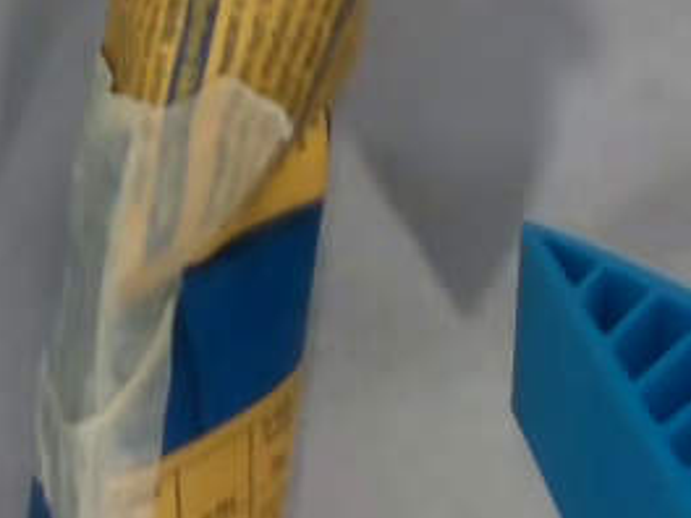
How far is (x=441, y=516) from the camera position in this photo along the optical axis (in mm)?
227

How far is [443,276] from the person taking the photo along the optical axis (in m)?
0.21

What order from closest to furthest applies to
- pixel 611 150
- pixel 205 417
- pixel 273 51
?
pixel 273 51 < pixel 205 417 < pixel 611 150

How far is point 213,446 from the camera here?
0.19m

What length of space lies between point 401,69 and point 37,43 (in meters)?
0.05

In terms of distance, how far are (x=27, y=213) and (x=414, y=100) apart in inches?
2.07

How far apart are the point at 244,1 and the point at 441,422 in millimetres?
82

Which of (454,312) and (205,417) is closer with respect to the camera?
(205,417)

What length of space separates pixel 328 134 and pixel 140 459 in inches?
1.90

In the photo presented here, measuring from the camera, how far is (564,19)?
20.3cm

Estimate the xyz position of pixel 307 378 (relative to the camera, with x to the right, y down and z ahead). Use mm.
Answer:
(-5, 16, 217)

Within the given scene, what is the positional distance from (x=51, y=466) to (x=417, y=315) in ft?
0.18

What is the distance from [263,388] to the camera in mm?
194

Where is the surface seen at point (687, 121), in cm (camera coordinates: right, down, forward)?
(4.4, -1.8, 21.0)

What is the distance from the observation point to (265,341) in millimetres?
192

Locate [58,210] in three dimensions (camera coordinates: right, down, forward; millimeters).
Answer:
(-38, -6, 205)

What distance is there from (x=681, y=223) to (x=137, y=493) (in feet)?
0.27

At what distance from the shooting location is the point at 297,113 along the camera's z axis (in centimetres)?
17.1

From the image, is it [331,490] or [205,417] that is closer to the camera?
[205,417]

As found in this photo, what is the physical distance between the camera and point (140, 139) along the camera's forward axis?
0.17 meters

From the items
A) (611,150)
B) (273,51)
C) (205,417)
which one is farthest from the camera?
(611,150)

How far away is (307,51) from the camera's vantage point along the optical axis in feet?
0.55

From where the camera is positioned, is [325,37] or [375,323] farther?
[375,323]
